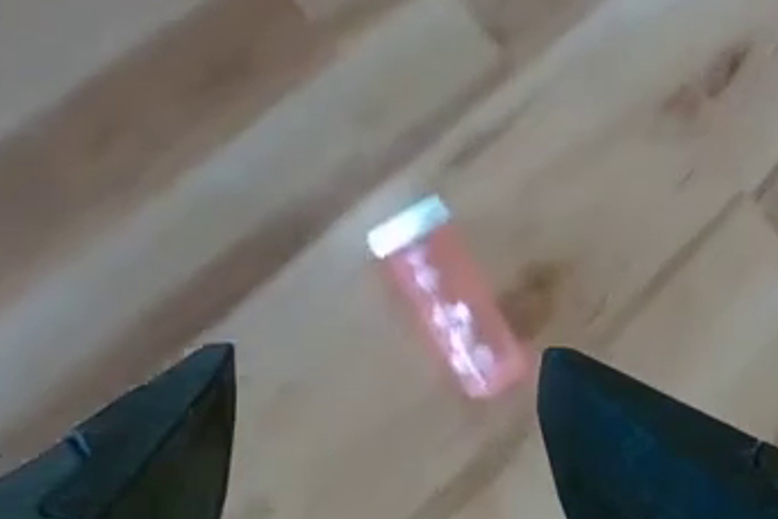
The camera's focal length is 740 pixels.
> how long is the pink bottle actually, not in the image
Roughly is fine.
3 inches
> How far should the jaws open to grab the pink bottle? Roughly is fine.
1 inch
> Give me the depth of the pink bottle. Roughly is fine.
10 inches
